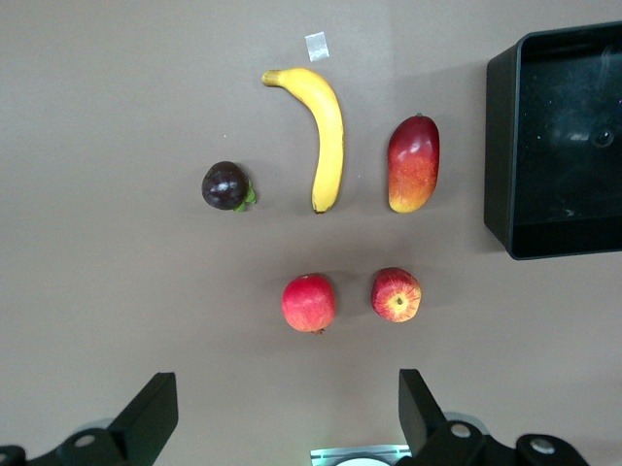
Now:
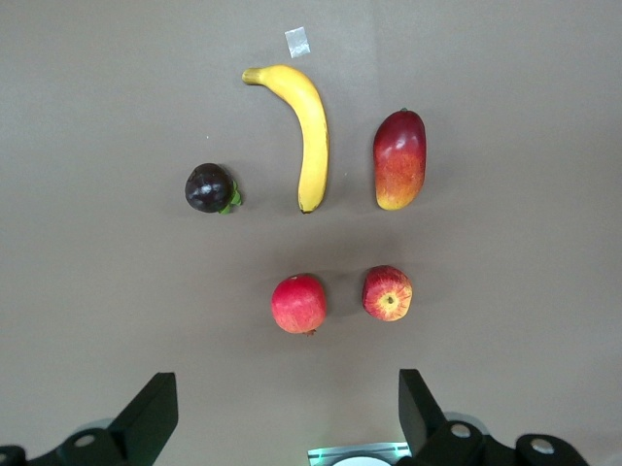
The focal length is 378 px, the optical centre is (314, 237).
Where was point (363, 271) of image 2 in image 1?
[373, 272]
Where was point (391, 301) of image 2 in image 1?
[400, 302]
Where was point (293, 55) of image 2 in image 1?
[313, 59]
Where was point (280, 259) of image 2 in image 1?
[291, 258]
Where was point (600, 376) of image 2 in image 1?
[603, 382]
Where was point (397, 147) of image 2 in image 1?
[412, 150]
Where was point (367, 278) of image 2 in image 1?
[377, 279]
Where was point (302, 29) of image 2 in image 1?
[322, 34]
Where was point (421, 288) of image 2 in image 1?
[430, 291]
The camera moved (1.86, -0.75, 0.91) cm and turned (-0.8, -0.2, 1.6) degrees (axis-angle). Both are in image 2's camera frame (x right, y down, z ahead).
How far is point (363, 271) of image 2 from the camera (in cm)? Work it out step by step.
Same point in image 1: (373, 272)
Lens distortion: small
With the camera's turn undone = (373, 272) rotated by (0.8, 0.2, -1.6) degrees = (375, 265)
Parallax in x = 375 - 363 = 12 px
Pixels from centre = 375 - 314 = 61 px
Depth = (focal length × move right - pixels from centre × move ahead) / parallax = (378 × 1.86 - 61 × 0.91) / 12 = (703.08 - 55.51) / 12 = 647.57 / 12 = 54.0 cm
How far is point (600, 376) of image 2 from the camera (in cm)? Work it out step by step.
Same point in image 1: (603, 382)
Lens distortion: small
With the camera's turn undone = (603, 382) rotated by (0.8, 0.2, -1.6) degrees = (607, 368)
Parallax in y = 368 - 376 = -8 px, too small to triangulate
Depth by eye ≈ 59.3 cm
